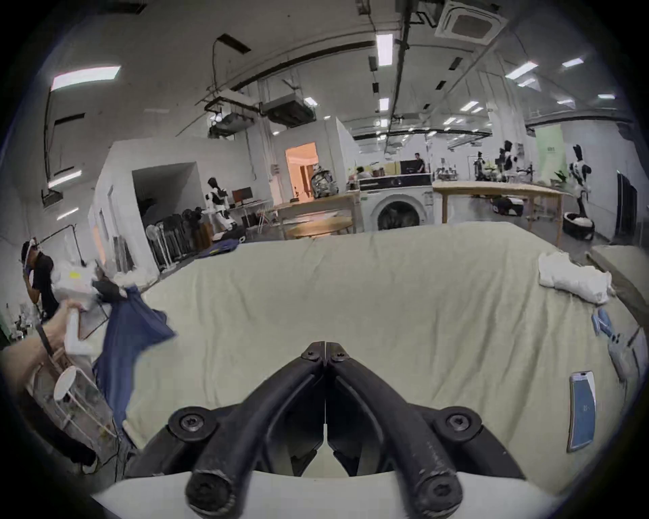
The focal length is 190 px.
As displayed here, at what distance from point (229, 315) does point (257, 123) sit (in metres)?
6.905

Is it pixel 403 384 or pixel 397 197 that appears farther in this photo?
pixel 397 197

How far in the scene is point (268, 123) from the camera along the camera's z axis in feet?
18.222

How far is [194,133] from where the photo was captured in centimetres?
458.0

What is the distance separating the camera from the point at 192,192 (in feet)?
14.374

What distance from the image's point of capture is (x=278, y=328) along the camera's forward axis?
1.403ft

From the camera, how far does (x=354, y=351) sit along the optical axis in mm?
333

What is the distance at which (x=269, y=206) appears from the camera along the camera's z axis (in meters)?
6.109

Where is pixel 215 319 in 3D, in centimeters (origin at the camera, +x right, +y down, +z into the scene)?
(-32.1, 17.5, 49.1)

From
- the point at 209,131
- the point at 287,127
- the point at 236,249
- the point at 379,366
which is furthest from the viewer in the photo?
the point at 287,127

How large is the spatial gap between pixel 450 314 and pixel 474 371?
151mm

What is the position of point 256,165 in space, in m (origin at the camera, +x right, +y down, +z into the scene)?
(-2.304, -3.195, 5.728)

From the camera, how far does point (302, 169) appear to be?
656.3 cm

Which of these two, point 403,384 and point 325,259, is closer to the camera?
point 403,384

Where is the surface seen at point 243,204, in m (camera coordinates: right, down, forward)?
(-2.409, -1.662, 5.287)

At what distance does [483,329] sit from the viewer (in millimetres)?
281

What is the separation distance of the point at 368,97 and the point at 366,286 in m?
8.712

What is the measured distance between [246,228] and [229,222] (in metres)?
1.724

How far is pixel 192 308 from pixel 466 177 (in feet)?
27.914

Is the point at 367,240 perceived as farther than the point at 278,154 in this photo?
No

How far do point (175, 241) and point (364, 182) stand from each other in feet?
15.723

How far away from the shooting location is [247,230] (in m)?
5.298

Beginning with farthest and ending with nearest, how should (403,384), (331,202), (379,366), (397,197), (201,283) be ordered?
1. (331,202)
2. (397,197)
3. (201,283)
4. (379,366)
5. (403,384)
